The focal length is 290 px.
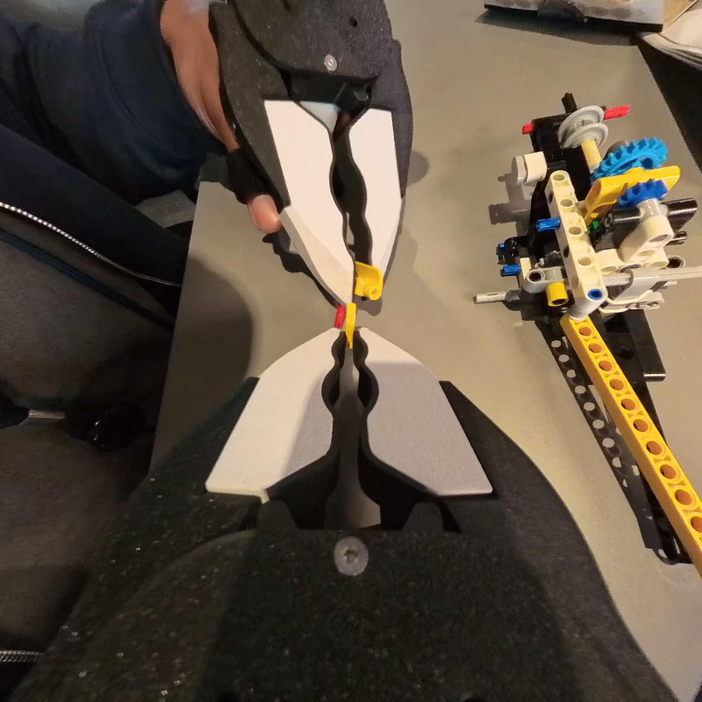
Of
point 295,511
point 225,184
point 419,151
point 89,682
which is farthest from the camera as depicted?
point 225,184

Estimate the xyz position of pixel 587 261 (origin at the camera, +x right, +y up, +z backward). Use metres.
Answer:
(0.098, 0.037, -0.122)

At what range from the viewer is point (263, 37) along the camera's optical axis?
11.5 centimetres

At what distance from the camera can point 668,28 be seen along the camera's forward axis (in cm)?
19.8

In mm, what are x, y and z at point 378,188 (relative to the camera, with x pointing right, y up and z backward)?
(14, 83, -150)

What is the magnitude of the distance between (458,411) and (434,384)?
0.041 feet

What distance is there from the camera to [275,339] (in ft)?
0.622

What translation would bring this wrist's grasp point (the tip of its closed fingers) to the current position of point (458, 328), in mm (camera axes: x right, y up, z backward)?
(60, 4, -19)

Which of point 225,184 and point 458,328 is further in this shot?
point 225,184

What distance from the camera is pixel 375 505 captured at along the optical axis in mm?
141

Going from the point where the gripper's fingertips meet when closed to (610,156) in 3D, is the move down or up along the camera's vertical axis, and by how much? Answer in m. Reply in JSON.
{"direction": "up", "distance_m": 0.066}

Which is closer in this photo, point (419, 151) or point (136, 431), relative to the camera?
point (136, 431)

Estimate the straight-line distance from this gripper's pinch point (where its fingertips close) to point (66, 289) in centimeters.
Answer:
18.3

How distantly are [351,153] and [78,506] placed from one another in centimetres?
23.6

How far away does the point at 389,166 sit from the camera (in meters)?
0.151

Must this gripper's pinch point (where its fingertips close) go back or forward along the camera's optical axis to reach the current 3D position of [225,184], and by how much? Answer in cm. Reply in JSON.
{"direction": "forward", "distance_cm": 12.3}

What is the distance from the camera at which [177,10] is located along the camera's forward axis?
6.60 inches

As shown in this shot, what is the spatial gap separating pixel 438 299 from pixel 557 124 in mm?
103

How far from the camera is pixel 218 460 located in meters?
0.069

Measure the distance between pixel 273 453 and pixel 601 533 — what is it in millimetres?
138

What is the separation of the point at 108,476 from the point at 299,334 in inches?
5.71

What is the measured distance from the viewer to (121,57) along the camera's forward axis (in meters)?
0.196

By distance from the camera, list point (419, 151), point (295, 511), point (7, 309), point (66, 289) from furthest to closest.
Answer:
point (419, 151) → point (66, 289) → point (7, 309) → point (295, 511)

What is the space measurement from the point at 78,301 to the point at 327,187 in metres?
0.177

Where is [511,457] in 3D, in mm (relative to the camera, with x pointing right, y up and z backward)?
(39, -26, -72)

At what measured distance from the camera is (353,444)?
0.154 m

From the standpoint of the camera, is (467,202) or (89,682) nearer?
(89,682)
